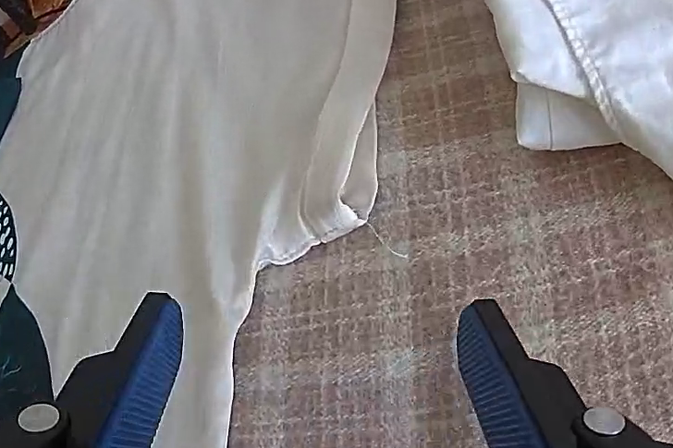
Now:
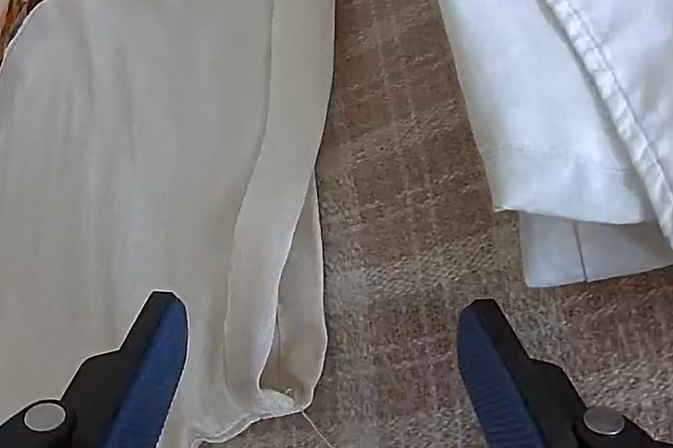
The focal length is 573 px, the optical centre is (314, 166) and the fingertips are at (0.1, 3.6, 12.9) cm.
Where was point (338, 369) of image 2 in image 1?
[382, 211]
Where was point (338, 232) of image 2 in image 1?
[387, 130]
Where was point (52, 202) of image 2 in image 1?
[124, 112]
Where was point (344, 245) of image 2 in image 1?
[391, 137]
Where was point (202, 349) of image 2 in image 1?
[279, 197]
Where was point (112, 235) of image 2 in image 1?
[191, 135]
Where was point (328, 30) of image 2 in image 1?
[391, 14]
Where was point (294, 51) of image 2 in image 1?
[365, 25]
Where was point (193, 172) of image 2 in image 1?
[275, 92]
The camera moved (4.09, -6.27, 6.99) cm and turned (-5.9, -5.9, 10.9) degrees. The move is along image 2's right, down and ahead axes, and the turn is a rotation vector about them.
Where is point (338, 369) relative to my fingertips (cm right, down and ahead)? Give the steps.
Match in image 1: (382, 211)
Lens distortion: small
Corrected for the turn = (382, 211) rotated by (5.9, 5.9, -10.9) degrees = (444, 133)
Parallax in y = 133 - 369 = -236 px
Pixels from centre = 133 - 166 = -33 px
Depth = (focal length × move down - pixels from centre × move ahead) / parallax = (573 × (-6.27) - (-33) × 6.99) / (-236) = (-3592.71 - (-230.67)) / (-236) = -3362.04 / (-236) = 14.2 cm
Right of the camera ≈ 0.6 cm
Down from the camera ≈ 5.3 cm
From the fingertips = (right, down, depth) - fingertips = (0.6, 5.3, 14.2) - (0.1, 3.6, 12.9) = (0.5, 1.7, 1.3) cm
Between the fingers? no
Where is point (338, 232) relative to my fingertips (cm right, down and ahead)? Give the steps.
Match in image 1: (387, 130)
Lens distortion: small
Corrected for the turn = (387, 130) rotated by (5.9, 5.9, -10.9) degrees = (435, 50)
Parallax in y = 50 - 232 = -182 px
Pixels from centre = 50 - 166 = -116 px
Depth = (focal length × move down - pixels from centre × move ahead) / parallax = (573 × (-6.27) - (-116) × 6.99) / (-182) = (-3592.71 - (-810.84)) / (-182) = -2781.87 / (-182) = 15.3 cm
Right of the camera = (x - centre x) × depth / focal length = (338 - 314) × 15.3 / 573 = 0.6 cm
Down from the camera = (y - centre y) × depth / focal length = (232 - 166) × 15.3 / 573 = 1.8 cm
From the fingertips = (right, down, depth) - fingertips = (0.6, 1.8, 15.3) - (0.1, 3.6, 12.9) = (0.5, -1.8, 2.4) cm
Between the fingers? no
